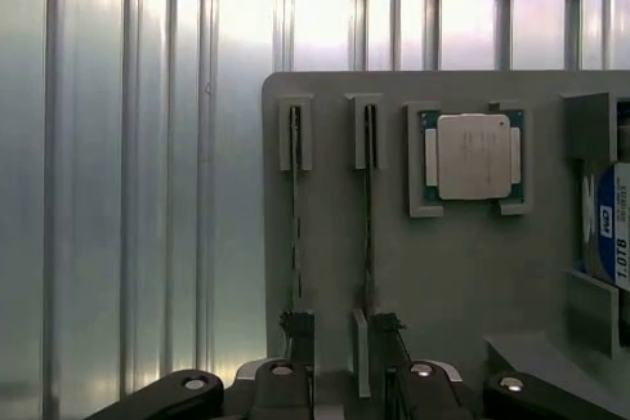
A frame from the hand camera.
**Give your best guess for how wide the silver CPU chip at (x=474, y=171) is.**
3.7 centimeters

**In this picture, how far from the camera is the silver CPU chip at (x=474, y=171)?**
25.4 centimeters

